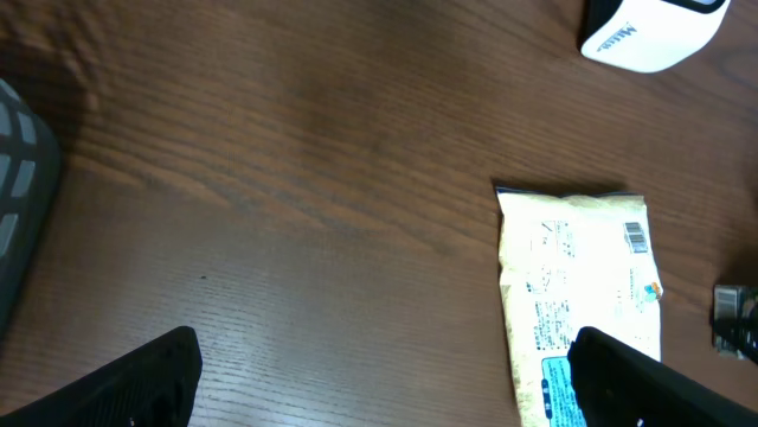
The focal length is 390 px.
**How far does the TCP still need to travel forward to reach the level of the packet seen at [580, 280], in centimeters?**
17.6

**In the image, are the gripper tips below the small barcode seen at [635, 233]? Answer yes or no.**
Yes.

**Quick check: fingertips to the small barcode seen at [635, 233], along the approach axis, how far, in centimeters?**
19.1

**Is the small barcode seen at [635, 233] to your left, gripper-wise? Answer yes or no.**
No.

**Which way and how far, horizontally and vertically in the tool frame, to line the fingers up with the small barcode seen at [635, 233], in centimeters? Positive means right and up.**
[19.8, -7.2]

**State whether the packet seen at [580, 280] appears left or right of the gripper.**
right

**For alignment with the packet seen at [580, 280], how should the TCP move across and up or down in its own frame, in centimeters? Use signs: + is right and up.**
[15.6, -10.6]

